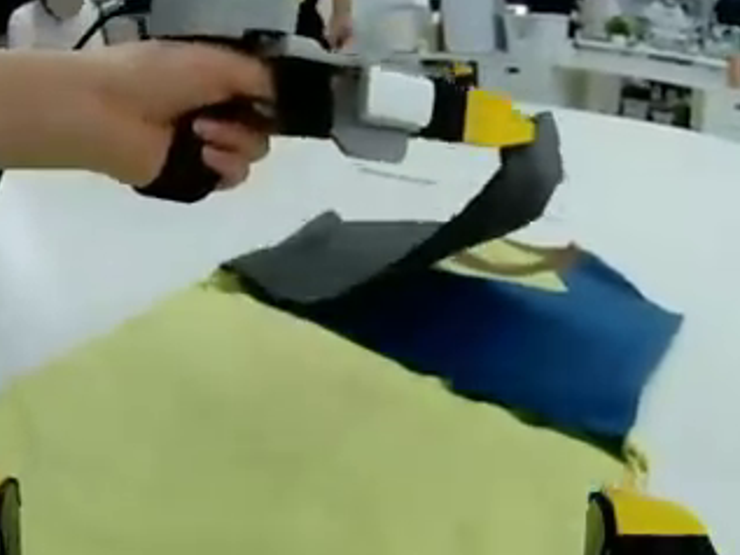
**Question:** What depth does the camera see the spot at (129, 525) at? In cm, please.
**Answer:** Approximately 19.5 cm.

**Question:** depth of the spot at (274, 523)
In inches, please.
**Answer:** Approximately 8.0 in.

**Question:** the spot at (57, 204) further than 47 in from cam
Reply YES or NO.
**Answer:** NO.

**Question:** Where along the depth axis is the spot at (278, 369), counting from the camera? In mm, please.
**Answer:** Approximately 303 mm.

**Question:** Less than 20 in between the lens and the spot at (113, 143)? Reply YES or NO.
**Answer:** YES.

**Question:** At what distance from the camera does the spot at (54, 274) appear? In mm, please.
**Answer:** Approximately 441 mm.

